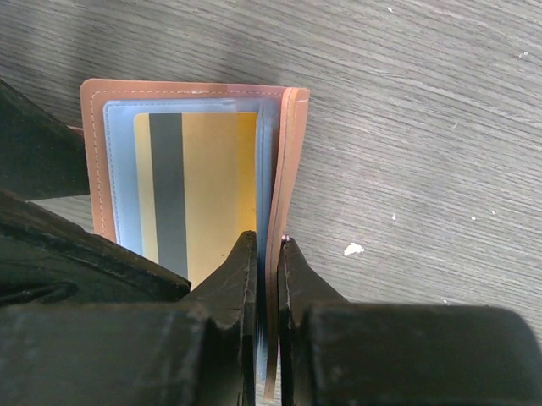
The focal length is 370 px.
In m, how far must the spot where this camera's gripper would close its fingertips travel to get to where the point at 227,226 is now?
0.02

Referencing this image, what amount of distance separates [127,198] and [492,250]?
0.19m

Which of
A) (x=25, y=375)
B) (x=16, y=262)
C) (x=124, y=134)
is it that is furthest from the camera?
(x=124, y=134)

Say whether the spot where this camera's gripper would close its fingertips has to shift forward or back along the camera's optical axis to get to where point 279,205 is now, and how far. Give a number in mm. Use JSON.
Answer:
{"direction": "back", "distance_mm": 27}

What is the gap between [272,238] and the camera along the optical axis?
12.2 cm

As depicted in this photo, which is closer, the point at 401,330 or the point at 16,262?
the point at 401,330

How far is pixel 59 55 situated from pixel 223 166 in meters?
0.10

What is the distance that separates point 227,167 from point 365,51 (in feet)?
0.30

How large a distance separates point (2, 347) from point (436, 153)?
0.19 m

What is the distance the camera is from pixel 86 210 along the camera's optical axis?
0.18 metres

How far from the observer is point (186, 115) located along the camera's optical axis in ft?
0.47

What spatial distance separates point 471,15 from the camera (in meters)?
0.18

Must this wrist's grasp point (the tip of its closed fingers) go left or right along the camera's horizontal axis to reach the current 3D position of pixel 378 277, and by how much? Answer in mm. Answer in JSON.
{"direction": "right", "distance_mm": 59}

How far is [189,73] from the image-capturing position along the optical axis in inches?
6.78

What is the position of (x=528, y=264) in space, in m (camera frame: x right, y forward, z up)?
(0.147, 0.204, -0.035)

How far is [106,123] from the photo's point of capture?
0.14 meters

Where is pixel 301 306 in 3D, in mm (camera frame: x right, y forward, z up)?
(7, 78, -22)

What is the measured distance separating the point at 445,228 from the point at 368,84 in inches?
3.47

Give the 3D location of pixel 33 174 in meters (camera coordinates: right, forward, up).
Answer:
(-0.098, 0.152, 0.012)

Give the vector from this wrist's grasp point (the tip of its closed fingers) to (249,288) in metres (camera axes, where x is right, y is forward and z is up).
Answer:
(-0.005, -0.053, -0.005)

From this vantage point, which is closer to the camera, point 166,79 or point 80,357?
point 80,357

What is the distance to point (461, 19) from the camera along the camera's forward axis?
6.91 inches

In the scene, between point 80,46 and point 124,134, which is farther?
point 80,46

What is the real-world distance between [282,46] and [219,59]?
3.0 centimetres

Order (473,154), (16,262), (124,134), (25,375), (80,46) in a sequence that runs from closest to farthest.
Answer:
(25,375) → (16,262) → (124,134) → (80,46) → (473,154)

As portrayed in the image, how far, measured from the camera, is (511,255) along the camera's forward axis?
0.20 metres

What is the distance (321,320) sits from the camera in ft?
0.13
